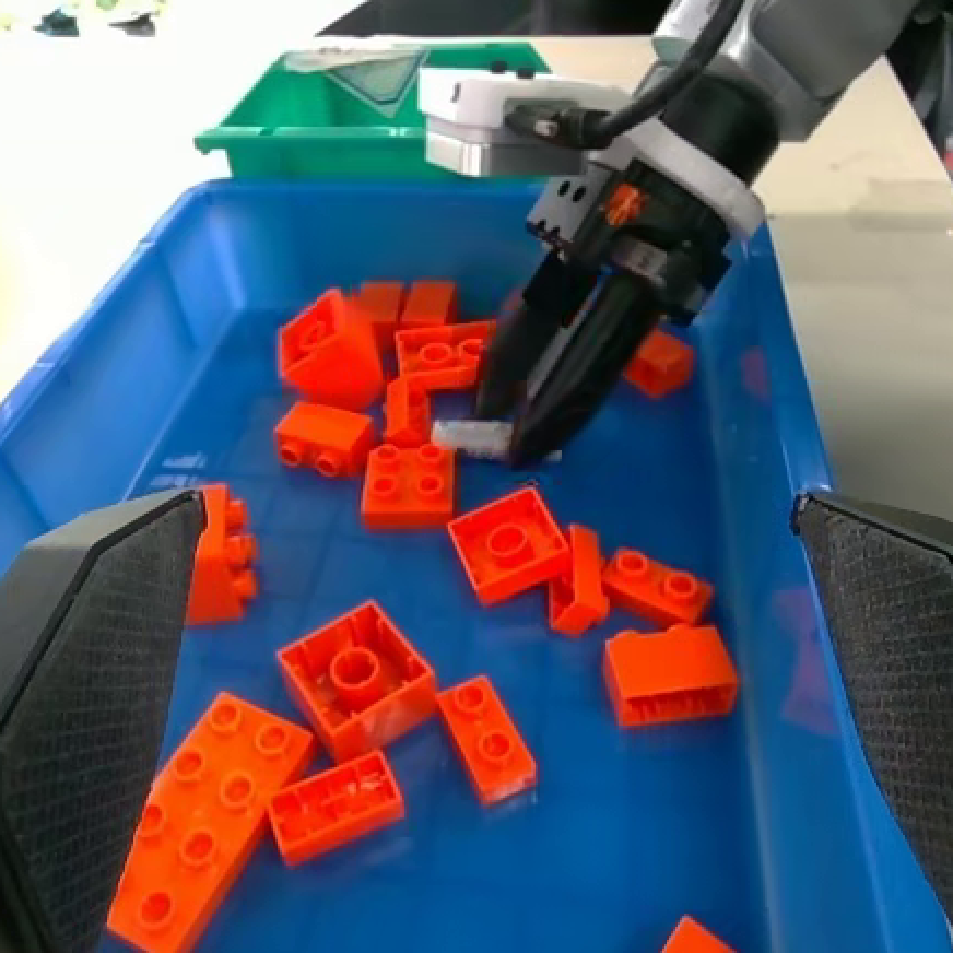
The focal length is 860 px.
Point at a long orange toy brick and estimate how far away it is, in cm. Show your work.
Pixel: (501, 768)
Opposite edges: (459, 684), (513, 794)
Size in the image = √((513 − 459)² + (794 − 684)²) = 123 px
Real size ≈ 3.0 cm
Distance from the camera = focal length × real size / size in the image = 860 × 3.0 / 123 = 21.0 cm
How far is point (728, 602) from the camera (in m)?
0.24
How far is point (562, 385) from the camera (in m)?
0.27
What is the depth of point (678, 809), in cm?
20.6
